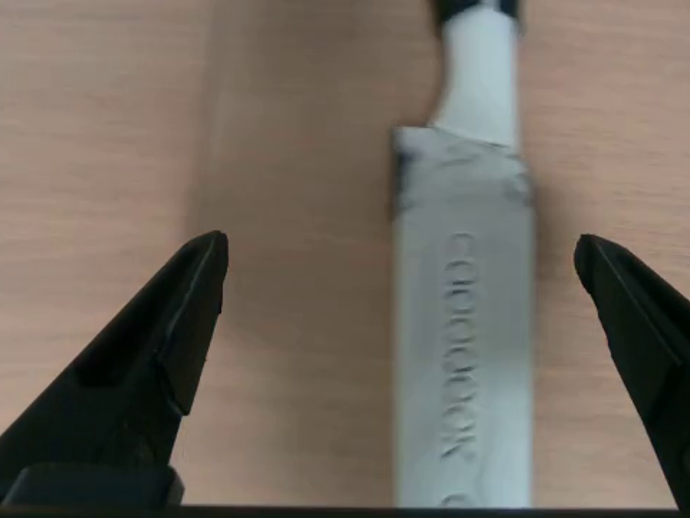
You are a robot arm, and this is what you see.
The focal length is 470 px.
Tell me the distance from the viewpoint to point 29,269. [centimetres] About 18.0 centimetres.
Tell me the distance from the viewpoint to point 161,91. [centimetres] About 19.0 centimetres.
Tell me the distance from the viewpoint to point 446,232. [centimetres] About 15.8 centimetres.
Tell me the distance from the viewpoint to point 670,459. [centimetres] About 8.6 centimetres.
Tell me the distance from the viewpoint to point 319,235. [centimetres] About 17.6 centimetres.
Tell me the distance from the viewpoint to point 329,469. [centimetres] About 16.2 centimetres.
